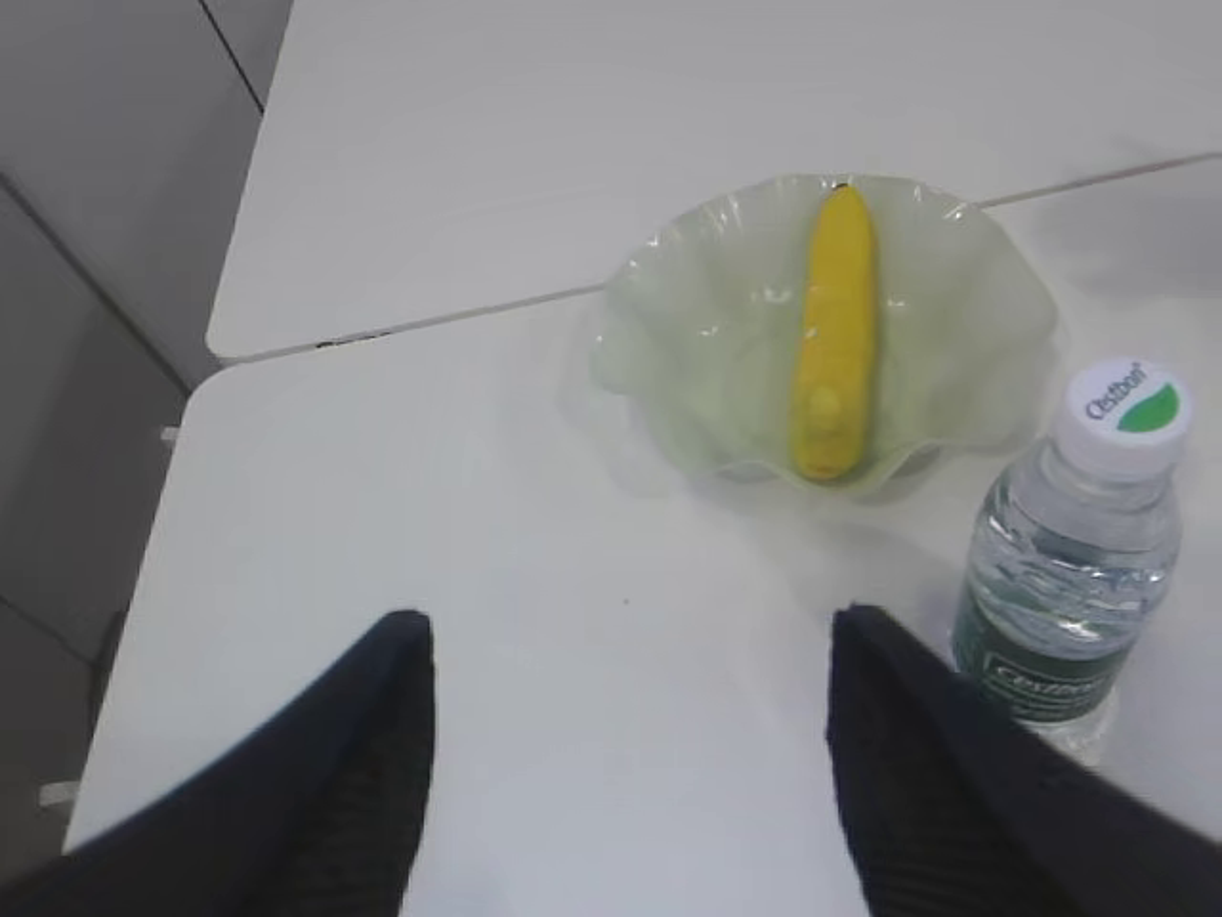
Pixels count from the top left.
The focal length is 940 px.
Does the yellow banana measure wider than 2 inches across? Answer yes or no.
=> no
